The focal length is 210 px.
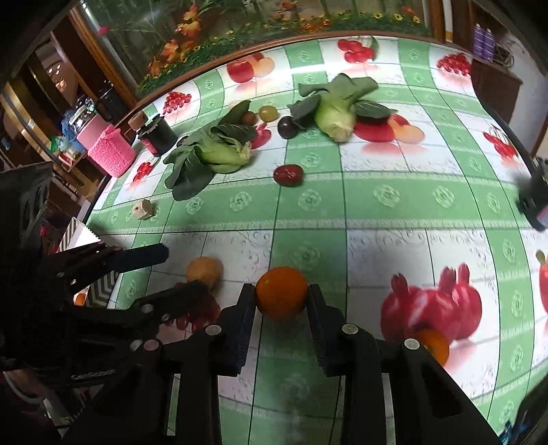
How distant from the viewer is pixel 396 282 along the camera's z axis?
0.130 meters

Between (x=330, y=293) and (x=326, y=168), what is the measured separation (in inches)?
4.66

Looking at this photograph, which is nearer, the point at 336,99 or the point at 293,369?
the point at 293,369

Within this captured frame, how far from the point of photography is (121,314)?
8.5 centimetres

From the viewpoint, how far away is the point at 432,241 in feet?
0.439

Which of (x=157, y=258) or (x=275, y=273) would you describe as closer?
(x=275, y=273)

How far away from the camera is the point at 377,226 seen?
0.501 feet

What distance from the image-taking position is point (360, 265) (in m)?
0.143

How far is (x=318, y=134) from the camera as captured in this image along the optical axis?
0.732 ft

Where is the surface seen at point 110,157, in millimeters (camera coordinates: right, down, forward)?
(-344, -158, 304)

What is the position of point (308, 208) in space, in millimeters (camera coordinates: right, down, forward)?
(25, -23, 177)

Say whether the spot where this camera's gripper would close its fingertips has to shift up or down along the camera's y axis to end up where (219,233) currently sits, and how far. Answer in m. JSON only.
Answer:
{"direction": "up", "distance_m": 0.039}

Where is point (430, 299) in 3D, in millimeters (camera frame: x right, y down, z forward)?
(107, 45, 116)

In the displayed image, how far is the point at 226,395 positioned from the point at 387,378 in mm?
115

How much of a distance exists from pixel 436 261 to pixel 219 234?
0.186m

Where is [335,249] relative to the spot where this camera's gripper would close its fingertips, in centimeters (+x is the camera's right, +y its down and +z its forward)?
(4.1, -2.6, 2.5)

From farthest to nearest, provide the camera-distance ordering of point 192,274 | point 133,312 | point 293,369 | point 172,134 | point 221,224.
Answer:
point 172,134
point 221,224
point 192,274
point 293,369
point 133,312

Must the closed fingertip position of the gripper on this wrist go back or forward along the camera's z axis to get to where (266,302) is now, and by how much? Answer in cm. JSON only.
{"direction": "back", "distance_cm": 2.0}

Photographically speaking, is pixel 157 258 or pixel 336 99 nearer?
pixel 157 258

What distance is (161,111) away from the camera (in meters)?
0.380

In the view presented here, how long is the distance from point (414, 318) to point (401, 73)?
1.204 ft

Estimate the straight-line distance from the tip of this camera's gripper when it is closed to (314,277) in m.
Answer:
0.032

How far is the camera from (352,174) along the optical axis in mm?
182

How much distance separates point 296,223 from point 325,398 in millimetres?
137

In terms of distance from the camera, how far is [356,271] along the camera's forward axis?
14.3 centimetres

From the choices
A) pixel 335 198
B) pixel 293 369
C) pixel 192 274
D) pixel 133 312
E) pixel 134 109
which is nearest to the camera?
pixel 133 312

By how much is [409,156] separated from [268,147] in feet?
0.520
